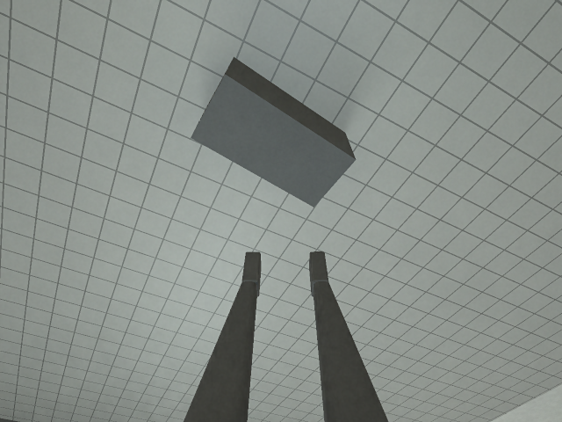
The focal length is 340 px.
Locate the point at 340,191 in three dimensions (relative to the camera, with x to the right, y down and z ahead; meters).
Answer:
(0.038, -0.013, 0.218)

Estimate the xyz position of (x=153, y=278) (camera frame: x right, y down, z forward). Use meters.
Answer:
(-0.099, 0.052, 0.264)

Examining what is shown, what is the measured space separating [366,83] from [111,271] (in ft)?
0.728

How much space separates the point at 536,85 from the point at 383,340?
0.231 m

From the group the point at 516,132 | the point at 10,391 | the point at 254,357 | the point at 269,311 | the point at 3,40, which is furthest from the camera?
the point at 10,391

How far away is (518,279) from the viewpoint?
26.6cm

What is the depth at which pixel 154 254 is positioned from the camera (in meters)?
0.249

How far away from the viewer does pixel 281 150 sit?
6.49 inches

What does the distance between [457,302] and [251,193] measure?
197 mm

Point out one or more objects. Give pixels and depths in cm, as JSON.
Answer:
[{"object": "block", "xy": [273, 134], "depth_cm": 16.0}]

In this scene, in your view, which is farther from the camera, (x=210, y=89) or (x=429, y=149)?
(x=429, y=149)

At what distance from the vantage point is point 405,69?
175 mm

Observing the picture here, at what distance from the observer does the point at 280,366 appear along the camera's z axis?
0.337 meters

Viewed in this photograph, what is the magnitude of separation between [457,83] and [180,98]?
14.7 centimetres

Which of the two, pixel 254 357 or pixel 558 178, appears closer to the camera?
pixel 558 178

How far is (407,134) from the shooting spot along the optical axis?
7.71 inches

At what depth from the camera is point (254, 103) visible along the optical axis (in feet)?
0.496

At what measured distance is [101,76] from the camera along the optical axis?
176mm
